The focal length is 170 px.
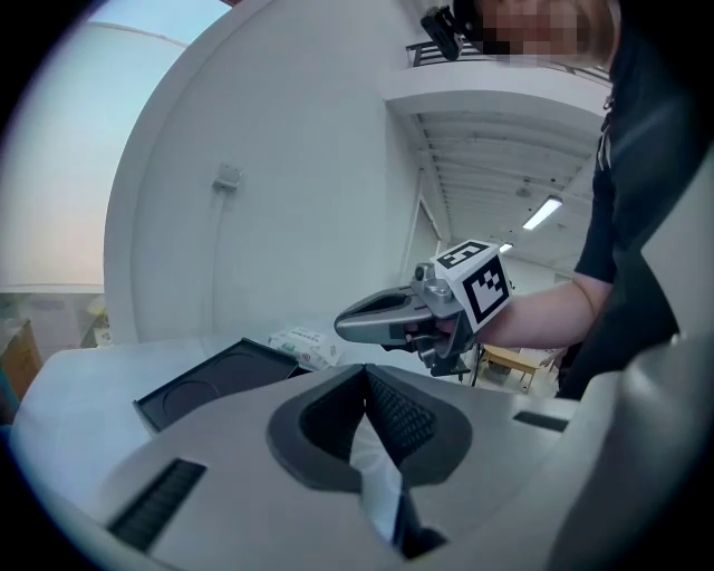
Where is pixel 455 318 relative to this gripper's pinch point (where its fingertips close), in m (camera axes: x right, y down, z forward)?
(0.083, -0.021, 0.035)

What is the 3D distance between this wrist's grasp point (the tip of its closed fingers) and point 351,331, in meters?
0.06

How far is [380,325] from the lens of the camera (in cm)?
16.2

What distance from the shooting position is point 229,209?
0.48 metres

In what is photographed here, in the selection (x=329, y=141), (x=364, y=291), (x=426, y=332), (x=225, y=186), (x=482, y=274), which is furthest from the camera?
(x=364, y=291)

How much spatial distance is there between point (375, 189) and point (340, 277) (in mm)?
721

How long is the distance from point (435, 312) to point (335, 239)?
907 mm

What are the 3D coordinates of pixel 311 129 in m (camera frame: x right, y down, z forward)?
(-0.224, -0.732, 0.619)

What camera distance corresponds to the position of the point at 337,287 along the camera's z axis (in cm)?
111.4

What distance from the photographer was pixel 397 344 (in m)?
0.16

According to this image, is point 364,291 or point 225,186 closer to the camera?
point 225,186

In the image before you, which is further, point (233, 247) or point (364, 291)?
point (364, 291)

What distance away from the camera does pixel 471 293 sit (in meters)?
0.14

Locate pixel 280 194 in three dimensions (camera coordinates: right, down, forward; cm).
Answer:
(-32.9, -37.6, 62.4)

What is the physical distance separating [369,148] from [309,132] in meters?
0.54

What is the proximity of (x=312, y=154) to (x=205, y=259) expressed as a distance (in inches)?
25.78

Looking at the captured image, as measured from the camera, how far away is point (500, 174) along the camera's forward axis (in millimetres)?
1559

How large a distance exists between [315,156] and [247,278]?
25.43 inches

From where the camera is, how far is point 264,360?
0.28m

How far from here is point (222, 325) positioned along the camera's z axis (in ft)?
1.81

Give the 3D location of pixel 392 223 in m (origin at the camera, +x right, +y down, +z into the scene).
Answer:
(0.322, -0.587, 1.571)

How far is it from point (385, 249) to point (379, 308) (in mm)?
1427

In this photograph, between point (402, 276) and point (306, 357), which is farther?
point (402, 276)

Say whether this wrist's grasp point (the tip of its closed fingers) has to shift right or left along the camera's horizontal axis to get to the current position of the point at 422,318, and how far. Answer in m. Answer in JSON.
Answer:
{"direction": "right", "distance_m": 0.053}

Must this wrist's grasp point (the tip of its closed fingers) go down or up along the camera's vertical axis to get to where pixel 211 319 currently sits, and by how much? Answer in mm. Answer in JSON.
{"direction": "down", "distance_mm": 82}

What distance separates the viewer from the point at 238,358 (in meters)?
0.26

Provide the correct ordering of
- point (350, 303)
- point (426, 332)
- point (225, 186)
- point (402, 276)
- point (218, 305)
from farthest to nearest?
point (402, 276) > point (350, 303) > point (218, 305) > point (225, 186) > point (426, 332)
